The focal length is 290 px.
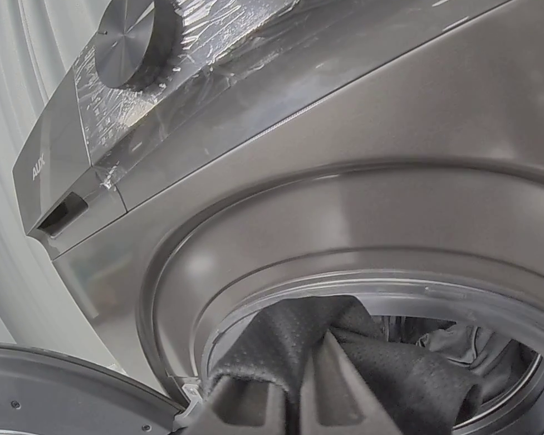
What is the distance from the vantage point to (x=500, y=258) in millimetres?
123

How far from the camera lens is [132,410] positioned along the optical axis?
9.64 inches

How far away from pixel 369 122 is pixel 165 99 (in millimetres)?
100

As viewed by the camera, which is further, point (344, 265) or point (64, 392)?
point (64, 392)

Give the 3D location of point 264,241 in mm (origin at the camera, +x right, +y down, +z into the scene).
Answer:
(-5, 14, 171)

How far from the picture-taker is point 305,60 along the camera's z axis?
0.352 ft

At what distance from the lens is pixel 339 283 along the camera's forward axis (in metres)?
0.160

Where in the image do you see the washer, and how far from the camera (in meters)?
(461, 179), 0.111 meters

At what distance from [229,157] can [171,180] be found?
0.044m

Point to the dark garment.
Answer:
(418,381)

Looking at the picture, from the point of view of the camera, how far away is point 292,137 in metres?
0.125

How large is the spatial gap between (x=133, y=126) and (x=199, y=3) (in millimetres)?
77

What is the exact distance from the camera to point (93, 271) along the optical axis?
0.256 meters

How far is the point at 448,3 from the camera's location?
3.05 inches

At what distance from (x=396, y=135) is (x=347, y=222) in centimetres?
5.3

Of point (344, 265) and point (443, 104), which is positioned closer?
point (443, 104)

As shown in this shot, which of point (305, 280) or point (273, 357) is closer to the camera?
point (273, 357)

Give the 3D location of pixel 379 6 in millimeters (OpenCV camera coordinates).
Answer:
(41, -80, 87)

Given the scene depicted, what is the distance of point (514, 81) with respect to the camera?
81 mm
